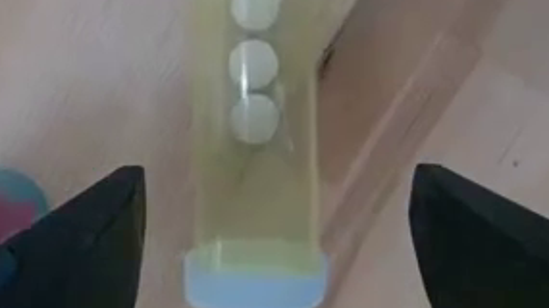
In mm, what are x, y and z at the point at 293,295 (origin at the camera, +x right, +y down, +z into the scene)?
(3, 27, 123)

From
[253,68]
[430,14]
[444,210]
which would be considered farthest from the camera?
[430,14]

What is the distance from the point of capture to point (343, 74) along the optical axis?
6.89 inches

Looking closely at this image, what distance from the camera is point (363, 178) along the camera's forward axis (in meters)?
0.180

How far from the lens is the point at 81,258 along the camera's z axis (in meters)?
0.072

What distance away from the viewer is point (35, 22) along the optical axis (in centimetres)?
12.9

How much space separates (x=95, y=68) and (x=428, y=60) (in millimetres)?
92

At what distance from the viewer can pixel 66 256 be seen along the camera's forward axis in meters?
0.071

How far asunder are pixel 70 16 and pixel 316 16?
53 millimetres

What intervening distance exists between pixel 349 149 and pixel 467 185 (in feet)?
0.262

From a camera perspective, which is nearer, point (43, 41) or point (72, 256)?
point (72, 256)

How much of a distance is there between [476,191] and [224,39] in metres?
0.058

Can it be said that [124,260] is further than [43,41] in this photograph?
No

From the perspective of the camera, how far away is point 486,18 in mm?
172

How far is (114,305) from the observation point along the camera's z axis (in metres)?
0.086

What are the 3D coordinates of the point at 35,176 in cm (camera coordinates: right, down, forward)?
(-5.4, 0.5, 13.7)

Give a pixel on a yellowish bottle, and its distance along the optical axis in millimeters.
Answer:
(251, 131), 132 millimeters

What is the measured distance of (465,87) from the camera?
0.175 m
